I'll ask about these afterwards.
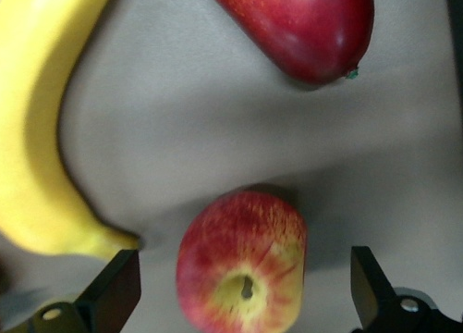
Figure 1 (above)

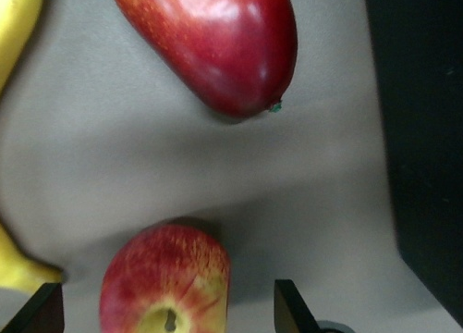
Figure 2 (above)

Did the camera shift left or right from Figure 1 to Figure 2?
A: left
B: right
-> B
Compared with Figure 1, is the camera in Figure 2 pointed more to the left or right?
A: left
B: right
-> B
